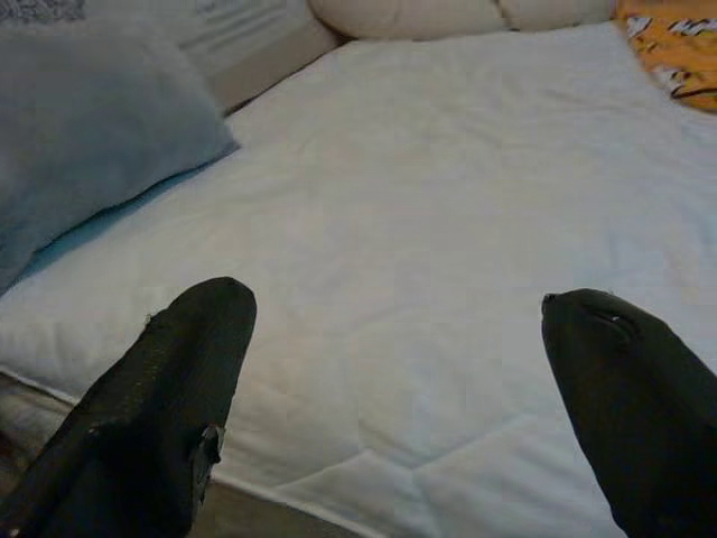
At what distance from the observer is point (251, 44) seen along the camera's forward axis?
92.6 cm

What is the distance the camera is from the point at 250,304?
0.103 m

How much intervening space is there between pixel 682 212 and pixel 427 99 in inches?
18.95

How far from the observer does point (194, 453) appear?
0.231ft

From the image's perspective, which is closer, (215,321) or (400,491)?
(215,321)

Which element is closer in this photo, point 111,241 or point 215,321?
point 215,321

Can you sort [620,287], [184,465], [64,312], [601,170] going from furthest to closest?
[601,170] > [64,312] > [620,287] > [184,465]

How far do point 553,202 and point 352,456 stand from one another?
1.125 feet

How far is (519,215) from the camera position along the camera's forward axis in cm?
49.0

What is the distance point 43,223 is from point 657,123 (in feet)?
2.548

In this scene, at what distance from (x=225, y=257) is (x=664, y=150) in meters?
0.537

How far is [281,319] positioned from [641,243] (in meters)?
0.342

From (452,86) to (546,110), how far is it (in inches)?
8.07

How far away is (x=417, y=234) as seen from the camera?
48.9 centimetres

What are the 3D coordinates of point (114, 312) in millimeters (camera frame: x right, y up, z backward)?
(-251, -42, -462)

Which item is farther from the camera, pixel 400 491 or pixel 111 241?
pixel 111 241

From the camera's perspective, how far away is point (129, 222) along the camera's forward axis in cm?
58.2

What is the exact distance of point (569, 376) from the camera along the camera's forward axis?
0.297ft

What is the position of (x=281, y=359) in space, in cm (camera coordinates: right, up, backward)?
(-7.0, -7.6, -39.1)

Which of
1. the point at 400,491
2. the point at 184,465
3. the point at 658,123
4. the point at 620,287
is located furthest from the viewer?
the point at 658,123

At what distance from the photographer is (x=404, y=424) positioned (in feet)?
1.118

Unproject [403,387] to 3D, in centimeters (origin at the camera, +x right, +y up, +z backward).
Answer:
(3.1, -9.0, -35.5)

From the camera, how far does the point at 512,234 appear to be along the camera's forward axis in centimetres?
46.6
